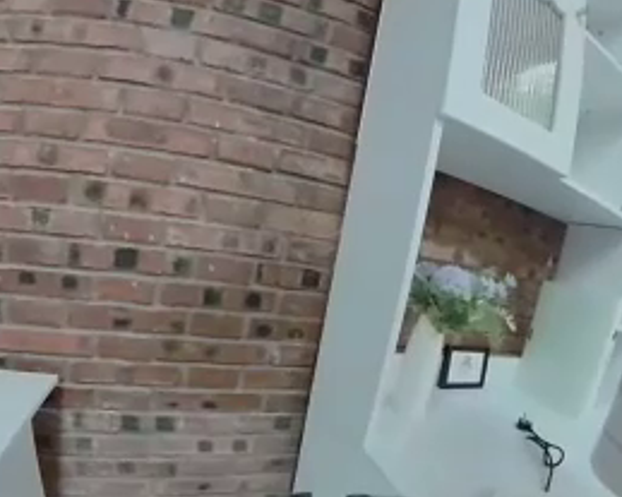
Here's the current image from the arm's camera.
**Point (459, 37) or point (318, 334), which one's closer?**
Should be point (459, 37).

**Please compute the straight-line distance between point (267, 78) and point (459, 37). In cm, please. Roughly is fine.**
~38 centimetres

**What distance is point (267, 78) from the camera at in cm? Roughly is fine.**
About 72 centimetres.

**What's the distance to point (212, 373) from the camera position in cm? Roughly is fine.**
I'd estimate 74 centimetres.

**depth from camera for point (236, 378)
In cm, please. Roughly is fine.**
The depth is 76 centimetres.

